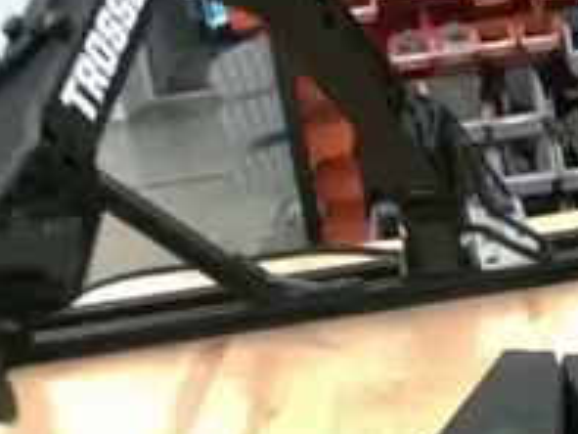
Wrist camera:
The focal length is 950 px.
The depth at the spot at [526, 19] is 92.9 inches.
Checking the spot at [374, 365] against the spot at [520, 356], the one with less depth is the spot at [520, 356].
Between the spot at [45, 329] and the spot at [421, 394], the nearer to the camera turns out to be the spot at [421, 394].
The z-distance from the camera to the spot at [456, 45] is 93.5 inches.
The spot at [274, 16] is at a depth of 23.4 inches.
In the real scene, the spot at [520, 356] and the spot at [274, 16] are separated by 20.3 inches, point to point.
